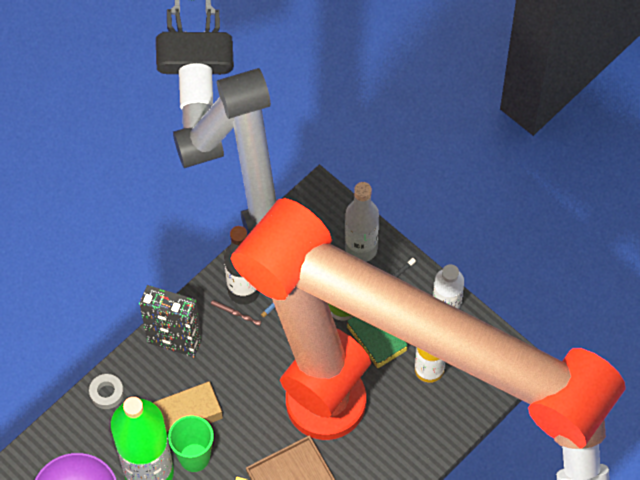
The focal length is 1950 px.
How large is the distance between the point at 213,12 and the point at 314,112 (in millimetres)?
1263

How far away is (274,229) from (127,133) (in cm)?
182.8

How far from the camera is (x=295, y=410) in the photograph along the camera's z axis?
347.0 centimetres

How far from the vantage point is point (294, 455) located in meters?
3.47

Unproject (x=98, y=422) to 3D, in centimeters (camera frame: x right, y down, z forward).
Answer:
(-39.8, 32.8, 350.0)

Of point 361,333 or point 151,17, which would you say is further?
point 151,17

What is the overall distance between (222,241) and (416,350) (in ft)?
4.15

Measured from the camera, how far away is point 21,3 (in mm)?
4969

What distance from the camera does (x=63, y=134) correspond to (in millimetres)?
4794

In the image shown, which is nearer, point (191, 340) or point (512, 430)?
point (191, 340)

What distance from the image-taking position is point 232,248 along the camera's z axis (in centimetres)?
344.3

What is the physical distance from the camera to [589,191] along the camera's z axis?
471.2 cm

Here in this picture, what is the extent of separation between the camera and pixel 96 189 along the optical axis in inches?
185.98

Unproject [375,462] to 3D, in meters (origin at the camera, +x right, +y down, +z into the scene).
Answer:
(0.099, 0.395, 3.462)

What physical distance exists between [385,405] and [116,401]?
48.3 cm

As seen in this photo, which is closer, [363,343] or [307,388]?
[307,388]

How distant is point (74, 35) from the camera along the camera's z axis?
16.157ft

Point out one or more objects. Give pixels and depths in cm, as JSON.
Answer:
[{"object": "sponge", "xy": [376, 341], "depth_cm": 354.0}]
